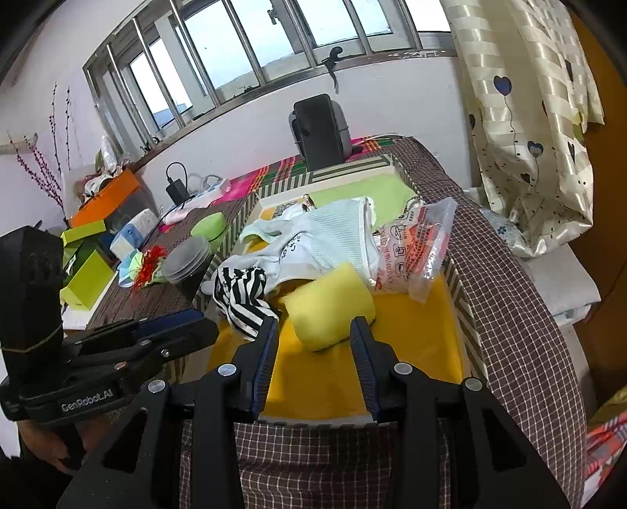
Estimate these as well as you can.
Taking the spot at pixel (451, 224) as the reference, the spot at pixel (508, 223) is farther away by 26.4 cm.
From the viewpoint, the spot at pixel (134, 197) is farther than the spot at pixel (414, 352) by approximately 47.5 cm.
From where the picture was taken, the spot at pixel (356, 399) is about 13.9 cm away.
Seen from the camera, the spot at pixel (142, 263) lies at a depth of 34.0 cm.
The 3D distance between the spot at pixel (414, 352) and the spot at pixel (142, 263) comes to 41.3 cm.
